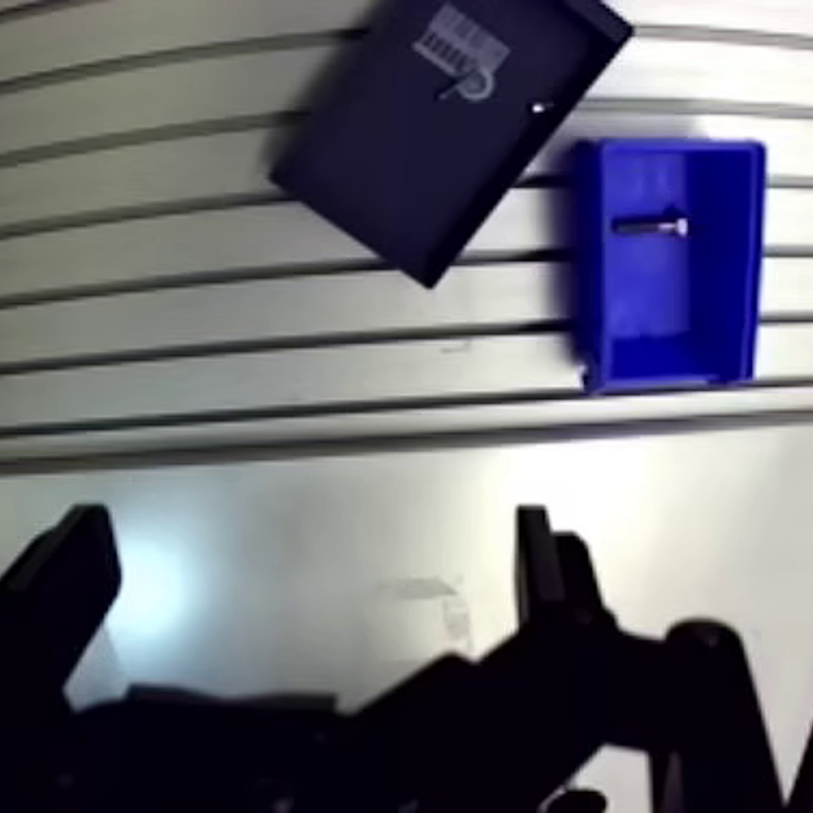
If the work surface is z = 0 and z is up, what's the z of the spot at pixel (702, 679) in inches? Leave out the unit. 17.7
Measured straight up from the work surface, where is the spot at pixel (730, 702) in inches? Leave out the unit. 17.9
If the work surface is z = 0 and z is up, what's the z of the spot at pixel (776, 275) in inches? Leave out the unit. 0.0
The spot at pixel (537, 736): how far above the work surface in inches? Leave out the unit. 17.9
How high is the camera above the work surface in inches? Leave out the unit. 21.0
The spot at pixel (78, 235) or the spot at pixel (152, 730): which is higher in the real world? spot at pixel (152, 730)
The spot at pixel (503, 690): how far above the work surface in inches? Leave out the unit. 17.9
